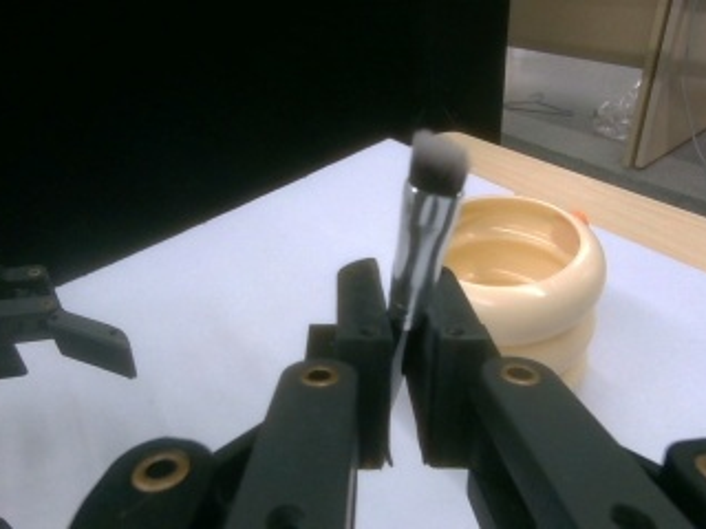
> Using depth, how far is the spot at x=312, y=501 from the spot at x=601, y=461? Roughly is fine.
approx 32 millimeters
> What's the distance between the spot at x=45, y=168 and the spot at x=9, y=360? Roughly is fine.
Roughly 767 millimeters in a straight line.
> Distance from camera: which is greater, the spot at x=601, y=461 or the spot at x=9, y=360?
The spot at x=9, y=360 lies farther out.
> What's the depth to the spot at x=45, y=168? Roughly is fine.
847 millimeters.
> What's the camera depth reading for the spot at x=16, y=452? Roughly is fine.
The spot at x=16, y=452 sits about 311 millimeters away.
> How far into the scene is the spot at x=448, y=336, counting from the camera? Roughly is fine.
Maybe 77 millimeters.
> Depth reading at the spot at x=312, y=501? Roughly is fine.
It's 49 millimeters away.
